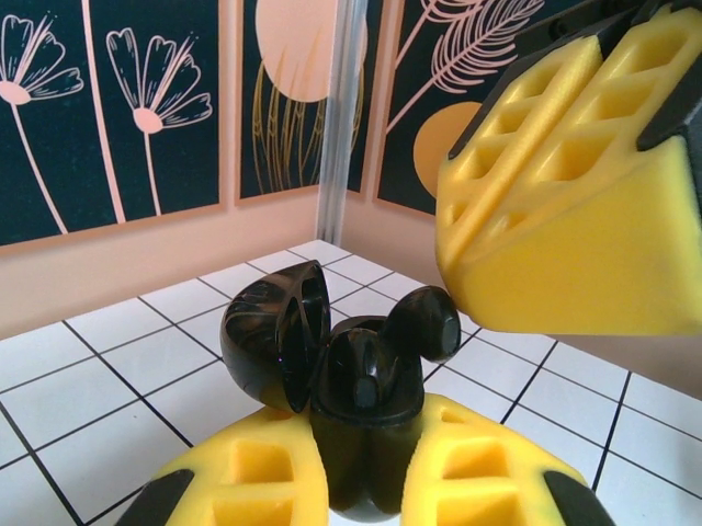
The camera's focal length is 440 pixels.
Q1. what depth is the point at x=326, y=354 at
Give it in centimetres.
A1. 8.3 cm

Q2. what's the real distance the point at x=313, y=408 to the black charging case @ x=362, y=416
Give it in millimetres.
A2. 9 mm

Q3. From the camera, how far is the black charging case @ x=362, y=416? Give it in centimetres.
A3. 7.0 cm

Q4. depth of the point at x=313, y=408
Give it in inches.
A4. 2.9 in

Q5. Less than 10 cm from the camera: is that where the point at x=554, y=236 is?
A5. yes

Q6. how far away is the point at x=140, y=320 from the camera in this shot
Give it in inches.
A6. 22.8 in

